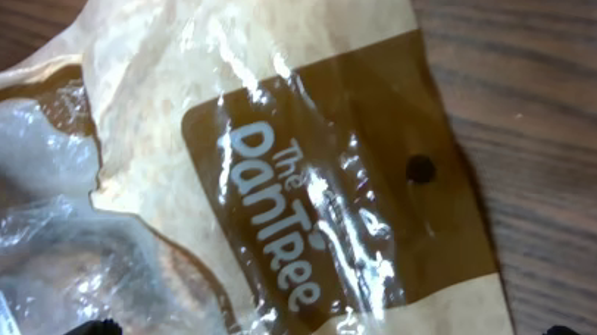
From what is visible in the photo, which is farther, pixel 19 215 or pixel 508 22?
pixel 19 215

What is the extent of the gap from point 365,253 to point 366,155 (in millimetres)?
27

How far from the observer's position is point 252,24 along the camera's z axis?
0.403ft

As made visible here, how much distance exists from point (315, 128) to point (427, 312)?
0.199 ft

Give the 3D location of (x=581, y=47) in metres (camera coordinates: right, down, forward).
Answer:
(0.065, -0.028, 0.105)

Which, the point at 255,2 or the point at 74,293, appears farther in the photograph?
the point at 74,293

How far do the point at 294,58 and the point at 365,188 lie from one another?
1.51 inches

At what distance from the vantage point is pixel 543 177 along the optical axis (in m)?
0.117

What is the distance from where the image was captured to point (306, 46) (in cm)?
12.2

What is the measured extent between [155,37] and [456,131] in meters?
0.086

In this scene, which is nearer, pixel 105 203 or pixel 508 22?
pixel 508 22

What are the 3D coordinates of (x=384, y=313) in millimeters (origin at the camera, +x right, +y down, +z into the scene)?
(24, 41, 132)

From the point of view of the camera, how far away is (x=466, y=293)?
0.429ft

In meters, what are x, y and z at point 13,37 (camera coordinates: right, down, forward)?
(-0.099, -0.046, 0.174)

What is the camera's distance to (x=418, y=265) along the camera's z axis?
0.421 ft

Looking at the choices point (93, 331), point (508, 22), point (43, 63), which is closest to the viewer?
point (93, 331)

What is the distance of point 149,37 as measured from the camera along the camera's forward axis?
137 millimetres

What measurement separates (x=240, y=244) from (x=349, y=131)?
0.045 meters

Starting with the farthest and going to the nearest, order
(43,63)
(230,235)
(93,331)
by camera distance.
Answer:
1. (43,63)
2. (230,235)
3. (93,331)

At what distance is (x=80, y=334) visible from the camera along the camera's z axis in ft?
0.283

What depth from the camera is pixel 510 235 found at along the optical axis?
12.5cm

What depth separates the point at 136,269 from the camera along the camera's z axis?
15.6 centimetres

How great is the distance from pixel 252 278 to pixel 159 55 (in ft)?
0.223
